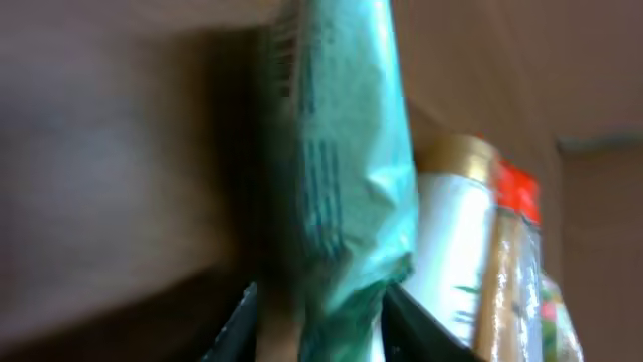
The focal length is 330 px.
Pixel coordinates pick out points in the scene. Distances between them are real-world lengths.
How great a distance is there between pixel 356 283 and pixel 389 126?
0.040 metres

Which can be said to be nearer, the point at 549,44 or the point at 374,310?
the point at 374,310

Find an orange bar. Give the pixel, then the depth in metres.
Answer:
(512,261), 0.269 metres

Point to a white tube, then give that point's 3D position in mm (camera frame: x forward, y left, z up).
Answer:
(457,241), at (164, -70, -31)

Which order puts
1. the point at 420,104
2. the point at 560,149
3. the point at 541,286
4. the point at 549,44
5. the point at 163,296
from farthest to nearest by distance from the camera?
1. the point at 560,149
2. the point at 549,44
3. the point at 541,286
4. the point at 420,104
5. the point at 163,296

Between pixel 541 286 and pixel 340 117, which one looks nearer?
pixel 340 117

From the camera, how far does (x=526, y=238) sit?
0.283m

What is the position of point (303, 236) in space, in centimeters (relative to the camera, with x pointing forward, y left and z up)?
(8.6, 0.4, -1.5)

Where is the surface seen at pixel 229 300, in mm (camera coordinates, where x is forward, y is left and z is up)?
(117, 32, -43)

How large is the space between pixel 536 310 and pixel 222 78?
1.018 ft

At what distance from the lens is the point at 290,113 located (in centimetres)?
8.9

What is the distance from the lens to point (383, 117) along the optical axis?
83 mm

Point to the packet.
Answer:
(342, 181)

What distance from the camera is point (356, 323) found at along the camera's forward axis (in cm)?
8.2

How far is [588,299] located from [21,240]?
0.821 m

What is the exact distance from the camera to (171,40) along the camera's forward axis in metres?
0.108

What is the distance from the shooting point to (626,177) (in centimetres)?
65.7

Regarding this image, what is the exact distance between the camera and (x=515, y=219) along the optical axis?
27.7 cm

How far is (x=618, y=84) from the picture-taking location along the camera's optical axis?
54.1 cm
